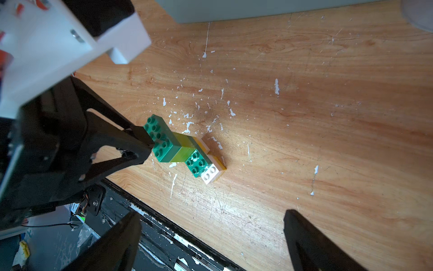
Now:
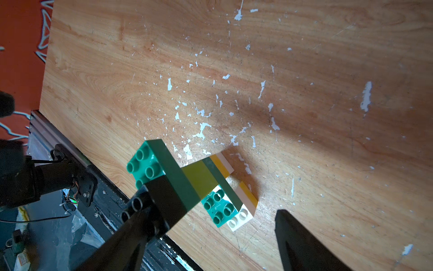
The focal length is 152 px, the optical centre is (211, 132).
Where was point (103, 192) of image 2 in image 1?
[111, 199]
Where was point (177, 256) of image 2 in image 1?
[175, 234]
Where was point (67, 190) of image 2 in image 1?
[76, 206]
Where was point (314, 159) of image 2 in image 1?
[257, 128]
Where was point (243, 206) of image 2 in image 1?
[213, 165]
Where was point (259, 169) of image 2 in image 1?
[227, 144]
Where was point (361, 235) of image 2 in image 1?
[291, 169]
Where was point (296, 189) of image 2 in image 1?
[250, 150]
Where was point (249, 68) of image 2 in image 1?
[213, 82]
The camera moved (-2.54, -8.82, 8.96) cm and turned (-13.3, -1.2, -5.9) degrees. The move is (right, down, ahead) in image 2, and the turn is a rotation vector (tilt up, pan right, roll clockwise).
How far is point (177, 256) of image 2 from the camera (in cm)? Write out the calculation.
Match in image 1: (175, 234)
Lens distortion: small, but non-square pixels can throw off triangulation
Depth by eye ~ 26.1 cm
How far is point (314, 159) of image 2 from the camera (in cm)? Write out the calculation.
Match in image 1: (257, 128)
Lens distortion: small
Corrected for the turn = (257, 128) rotated by (13.3, 1.2, 5.9) degrees = (264, 97)
Disparity in y = 97 - 159 = -62 px
Pixels from centre = 97 - 132 = -35 px
Depth = (focal length * move down - pixels from centre * move ahead) / disparity = (152 * (-8.82) - (-35) * 8.96) / (-62) = (-1340.64 - (-313.6)) / (-62) = -1027.04 / (-62) = 16.6 cm
